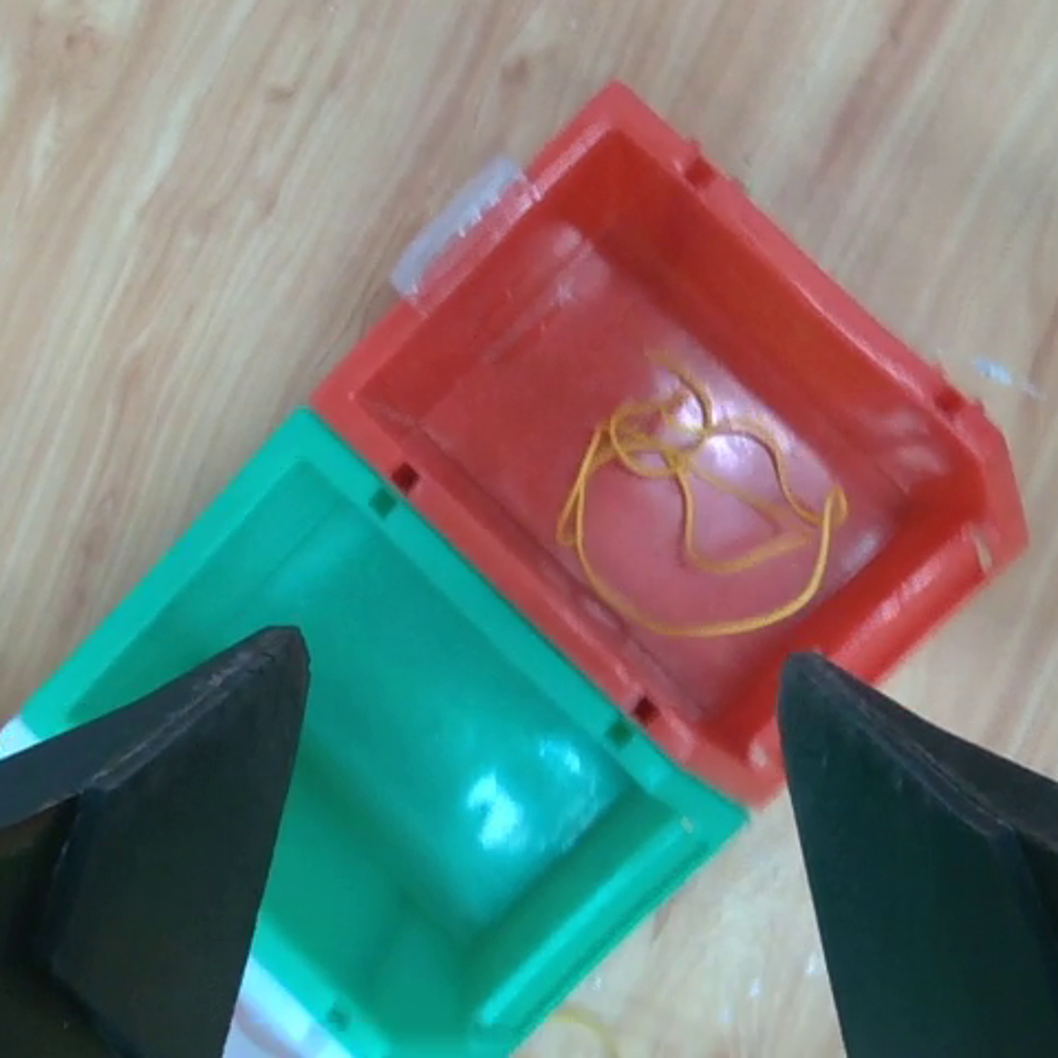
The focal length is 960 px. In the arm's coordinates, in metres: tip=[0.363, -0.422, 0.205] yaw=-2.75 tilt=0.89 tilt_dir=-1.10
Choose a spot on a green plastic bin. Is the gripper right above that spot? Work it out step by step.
Green plastic bin: at (497, 827)
Going straight down, the gripper lands at: (580, 613)
Error right in the picture ~ -0.033 m
Error up in the picture ~ -0.082 m
Picture right, in the arm's axes = (cos(yaw), sin(yaw)) = (cos(-2.75), sin(-2.75)) = (-0.924, -0.382)
Picture up, in the arm's axes = (-sin(yaw), cos(yaw)) = (0.382, -0.924)
Move = error right * picture right + error up * picture up = -0.033 * (-0.924, -0.382) + (-0.082) * (0.382, -0.924) = (-0.001, 0.088) m
New position = tip + move = (0.363, -0.422) + (-0.001, 0.088) = (0.362, -0.334) m
Length of the move = sqrt((-0.001)**2 + 0.088**2) = 0.088 m
Lined up (within 0.02 m)? 0.088 >= 0.02, so no
